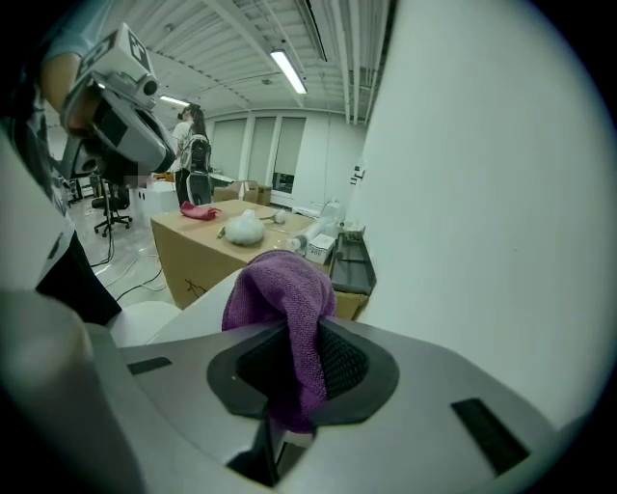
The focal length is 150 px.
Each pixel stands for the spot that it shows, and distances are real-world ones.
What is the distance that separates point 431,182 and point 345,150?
12.722 ft

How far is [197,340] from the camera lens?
0.054 m

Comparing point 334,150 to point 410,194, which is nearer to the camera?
point 410,194

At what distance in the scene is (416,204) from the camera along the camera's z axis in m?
0.199

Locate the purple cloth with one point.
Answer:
[281,295]

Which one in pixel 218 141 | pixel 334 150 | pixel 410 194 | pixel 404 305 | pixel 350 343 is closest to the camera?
pixel 350 343

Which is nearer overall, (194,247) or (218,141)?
(194,247)

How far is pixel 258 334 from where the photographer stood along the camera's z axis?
0.235 ft

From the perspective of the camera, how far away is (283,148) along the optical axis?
371.7 centimetres

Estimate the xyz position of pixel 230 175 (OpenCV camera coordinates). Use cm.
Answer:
(-240.6, -215.7, 408.5)

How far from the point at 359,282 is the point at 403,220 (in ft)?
0.562

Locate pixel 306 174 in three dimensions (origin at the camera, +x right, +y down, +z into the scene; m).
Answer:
(-0.011, -1.857, 3.712)

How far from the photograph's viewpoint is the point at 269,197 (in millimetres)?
3726

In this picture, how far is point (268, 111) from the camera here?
3386 millimetres

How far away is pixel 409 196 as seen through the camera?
0.234m

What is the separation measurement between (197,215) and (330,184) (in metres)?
3.531

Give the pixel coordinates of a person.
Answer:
(180, 134)

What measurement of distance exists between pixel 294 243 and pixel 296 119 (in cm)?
456.6

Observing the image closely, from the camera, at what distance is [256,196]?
3.348m
